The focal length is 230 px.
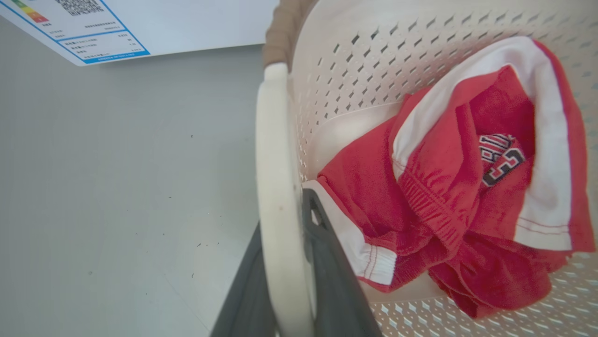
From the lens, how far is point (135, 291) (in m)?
0.22

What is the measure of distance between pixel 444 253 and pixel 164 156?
0.865 feet

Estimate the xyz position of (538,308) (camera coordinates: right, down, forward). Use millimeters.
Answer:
(191, 103, 169)

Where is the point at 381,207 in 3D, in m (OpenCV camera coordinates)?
(0.067, 0.023, 0.186)

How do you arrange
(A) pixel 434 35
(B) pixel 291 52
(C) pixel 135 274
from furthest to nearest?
(C) pixel 135 274, (A) pixel 434 35, (B) pixel 291 52

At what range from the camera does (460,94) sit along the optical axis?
0.501 feet

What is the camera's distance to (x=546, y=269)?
0.521 ft

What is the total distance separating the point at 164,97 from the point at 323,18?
0.647 feet

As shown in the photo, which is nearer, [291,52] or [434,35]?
[291,52]

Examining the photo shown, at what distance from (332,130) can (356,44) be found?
3.16 inches

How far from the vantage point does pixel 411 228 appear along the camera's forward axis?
0.18 m

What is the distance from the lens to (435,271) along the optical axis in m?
0.19

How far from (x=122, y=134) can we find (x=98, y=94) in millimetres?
53

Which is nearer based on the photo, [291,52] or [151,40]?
[291,52]

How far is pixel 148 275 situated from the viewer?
0.22 meters

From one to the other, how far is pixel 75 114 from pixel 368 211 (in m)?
0.32

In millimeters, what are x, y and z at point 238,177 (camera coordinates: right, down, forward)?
(-61, -1, 233)

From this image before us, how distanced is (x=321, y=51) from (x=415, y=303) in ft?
0.69

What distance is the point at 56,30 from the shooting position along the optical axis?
17.5 centimetres

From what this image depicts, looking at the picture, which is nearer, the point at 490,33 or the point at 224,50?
the point at 490,33

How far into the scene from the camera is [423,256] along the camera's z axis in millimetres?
178

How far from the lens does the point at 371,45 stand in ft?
0.50

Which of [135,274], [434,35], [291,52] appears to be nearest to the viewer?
[291,52]
